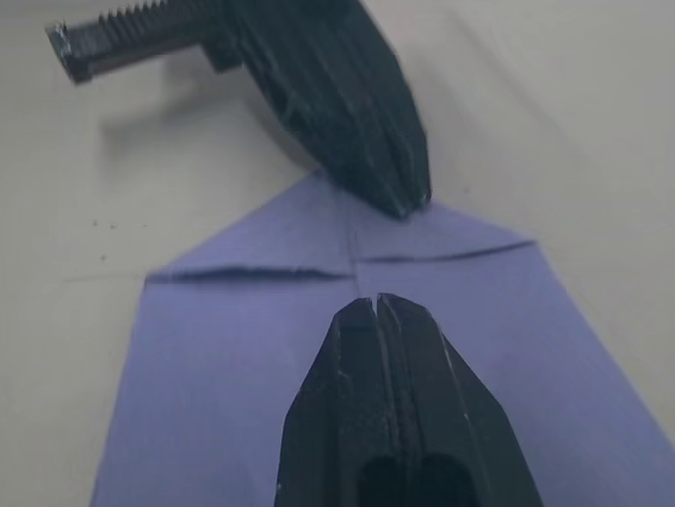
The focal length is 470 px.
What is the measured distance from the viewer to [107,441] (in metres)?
0.089

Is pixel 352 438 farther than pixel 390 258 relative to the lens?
No

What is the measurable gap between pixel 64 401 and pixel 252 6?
0.102 meters

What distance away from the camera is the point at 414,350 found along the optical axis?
0.070 meters

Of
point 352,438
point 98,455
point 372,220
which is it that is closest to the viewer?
point 352,438

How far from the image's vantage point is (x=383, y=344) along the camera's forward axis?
0.072 metres

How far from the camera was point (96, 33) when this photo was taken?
121 millimetres

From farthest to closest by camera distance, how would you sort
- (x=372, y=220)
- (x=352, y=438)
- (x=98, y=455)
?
(x=372, y=220)
(x=98, y=455)
(x=352, y=438)

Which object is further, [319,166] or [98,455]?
[319,166]

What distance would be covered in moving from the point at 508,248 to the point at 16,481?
12.2 cm

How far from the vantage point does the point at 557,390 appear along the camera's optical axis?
10.3 cm

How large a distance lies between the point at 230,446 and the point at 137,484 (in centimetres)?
1.8

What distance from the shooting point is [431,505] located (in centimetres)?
5.6

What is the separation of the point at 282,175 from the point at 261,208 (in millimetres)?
14

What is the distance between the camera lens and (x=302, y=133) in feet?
0.412

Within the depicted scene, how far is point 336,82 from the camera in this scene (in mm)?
117

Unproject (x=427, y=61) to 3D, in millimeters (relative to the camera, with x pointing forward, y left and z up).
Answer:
(192, -37, 79)

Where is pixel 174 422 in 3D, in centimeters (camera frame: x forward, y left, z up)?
(9.1, 3.2, -3.3)

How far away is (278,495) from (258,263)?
67 mm

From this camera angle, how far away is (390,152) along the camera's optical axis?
0.125 metres

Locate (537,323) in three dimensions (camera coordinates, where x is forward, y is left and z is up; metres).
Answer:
(0.114, -0.049, -0.017)
